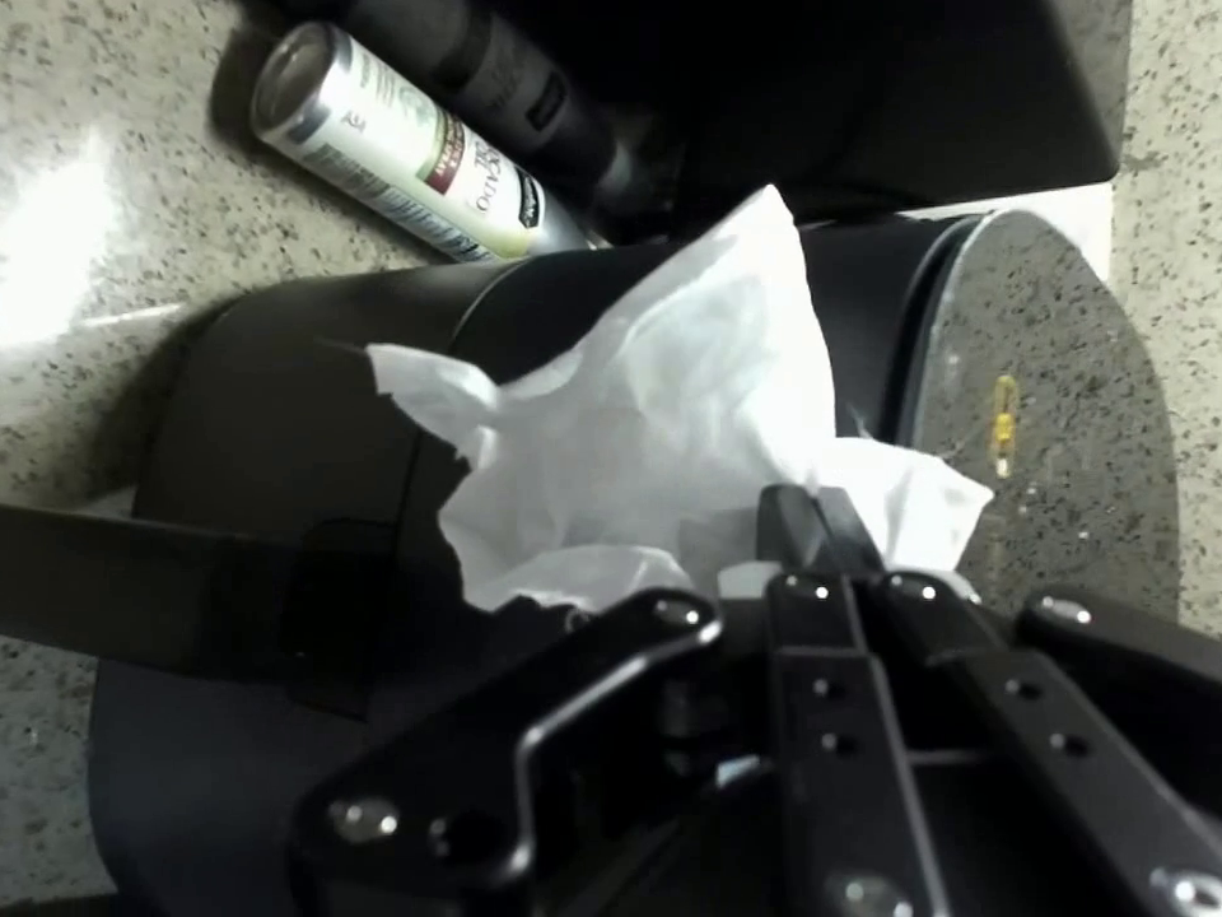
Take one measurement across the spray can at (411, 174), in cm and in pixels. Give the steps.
True size ≈ 5.1 cm
Endpoints: (381, 214), (455, 118)
Size in pixels = √((455 − 381)² + (214 − 118)²) = 121 px
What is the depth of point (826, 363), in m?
0.181
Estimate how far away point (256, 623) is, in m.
0.212
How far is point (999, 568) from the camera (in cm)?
20.5
